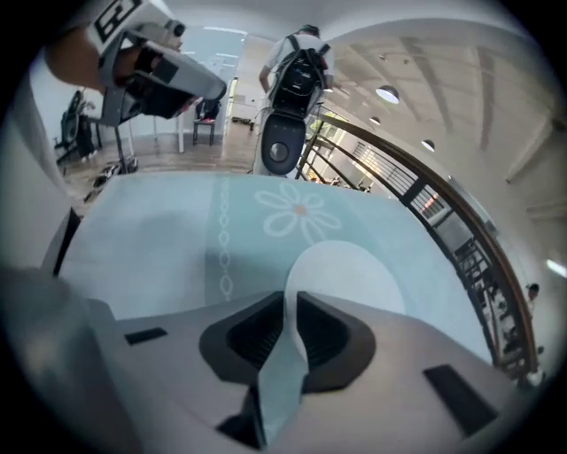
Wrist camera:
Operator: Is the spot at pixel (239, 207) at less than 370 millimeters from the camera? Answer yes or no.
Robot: Yes
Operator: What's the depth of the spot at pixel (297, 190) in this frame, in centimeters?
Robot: About 25.7 centimeters
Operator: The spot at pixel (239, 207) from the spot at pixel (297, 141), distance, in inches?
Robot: About 34.5 inches
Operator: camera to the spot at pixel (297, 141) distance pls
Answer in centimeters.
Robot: About 84.0 centimeters
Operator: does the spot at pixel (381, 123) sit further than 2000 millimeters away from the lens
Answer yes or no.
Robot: Yes
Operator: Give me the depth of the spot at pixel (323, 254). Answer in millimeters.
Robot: About 168 millimeters
